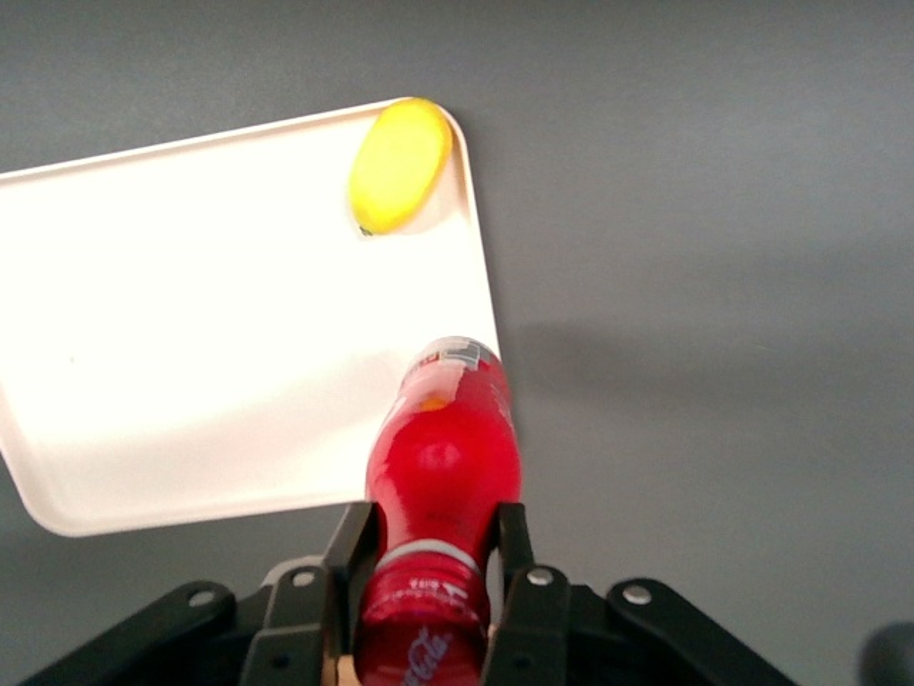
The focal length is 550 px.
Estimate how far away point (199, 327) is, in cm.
39.5
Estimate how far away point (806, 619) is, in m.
0.45
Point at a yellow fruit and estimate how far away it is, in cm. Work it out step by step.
Position in the image: (404, 150)
Edge pixels: (365, 231), (429, 101)
Apparent span = sqrt((429 - 365)^2 + (231 - 101)^2) = 145 px
Actual span ≈ 8.5 cm
Depth = focal length * actual span / apparent span = 550 * 8.5 / 145 = 32.2 cm
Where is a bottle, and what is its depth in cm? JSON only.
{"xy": [446, 460], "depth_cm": 15.7}
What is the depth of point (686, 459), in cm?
41.2
